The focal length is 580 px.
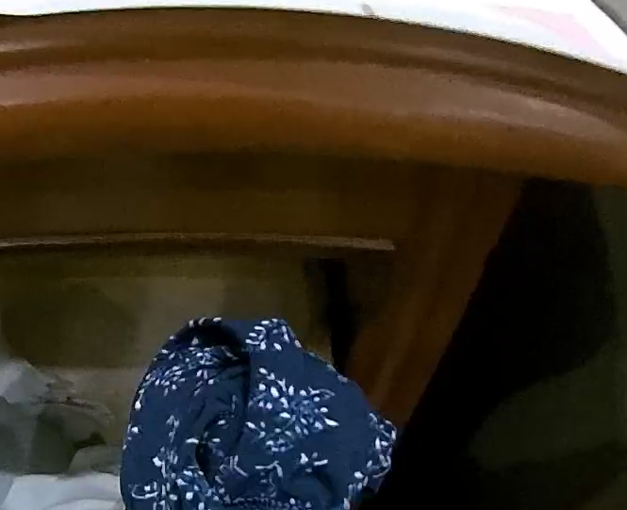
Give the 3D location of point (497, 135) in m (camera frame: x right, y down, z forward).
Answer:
(0.036, -0.024, 0.108)

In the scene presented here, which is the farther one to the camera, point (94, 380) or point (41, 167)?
point (94, 380)

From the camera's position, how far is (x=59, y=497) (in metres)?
0.19

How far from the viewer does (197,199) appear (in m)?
0.16

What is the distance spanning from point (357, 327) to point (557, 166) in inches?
5.26

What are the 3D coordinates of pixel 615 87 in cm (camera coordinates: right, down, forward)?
(6.1, -3.6, 10.3)

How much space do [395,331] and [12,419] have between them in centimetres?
17.1

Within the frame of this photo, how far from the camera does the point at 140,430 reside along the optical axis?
10.5 centimetres

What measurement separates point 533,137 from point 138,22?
0.08 meters

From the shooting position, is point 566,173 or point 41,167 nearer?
point 566,173

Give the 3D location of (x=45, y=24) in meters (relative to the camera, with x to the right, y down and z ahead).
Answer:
(-0.045, -0.043, 0.091)

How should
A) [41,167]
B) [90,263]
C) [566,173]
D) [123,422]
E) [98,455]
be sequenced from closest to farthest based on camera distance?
[566,173] → [41,167] → [98,455] → [123,422] → [90,263]

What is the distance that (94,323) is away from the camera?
0.32 m

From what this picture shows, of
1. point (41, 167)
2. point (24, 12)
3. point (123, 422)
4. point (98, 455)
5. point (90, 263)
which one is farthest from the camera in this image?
point (90, 263)

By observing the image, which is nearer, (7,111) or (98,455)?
(7,111)

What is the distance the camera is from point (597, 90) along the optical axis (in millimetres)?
105

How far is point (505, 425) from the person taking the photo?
352 millimetres

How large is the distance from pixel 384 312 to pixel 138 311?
0.17 meters

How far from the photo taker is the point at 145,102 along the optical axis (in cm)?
9.9

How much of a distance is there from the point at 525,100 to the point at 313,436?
0.08 meters

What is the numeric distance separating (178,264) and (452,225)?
215mm

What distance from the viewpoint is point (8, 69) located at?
0.308 ft

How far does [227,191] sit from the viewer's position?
0.16 m
